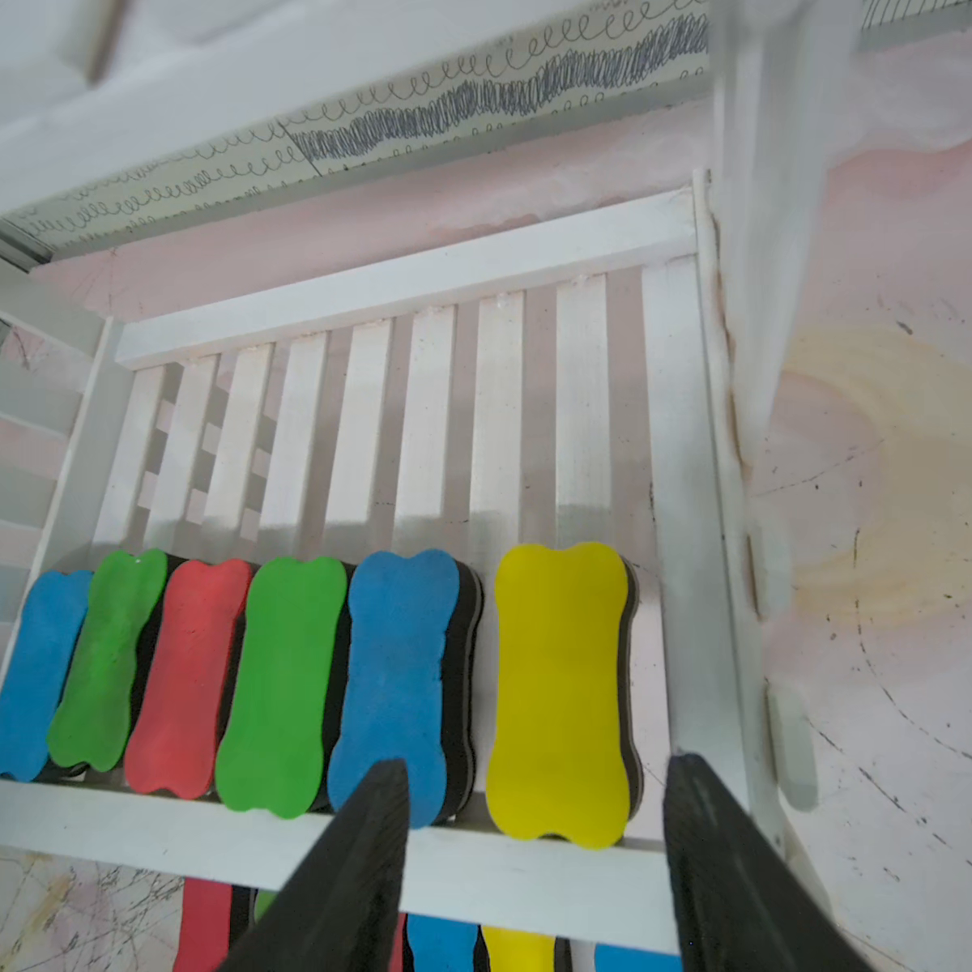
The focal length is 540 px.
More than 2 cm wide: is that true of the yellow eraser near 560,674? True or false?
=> True.
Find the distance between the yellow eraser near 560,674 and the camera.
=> The camera's distance to the yellow eraser near 560,674 comes out to 14.5 cm.
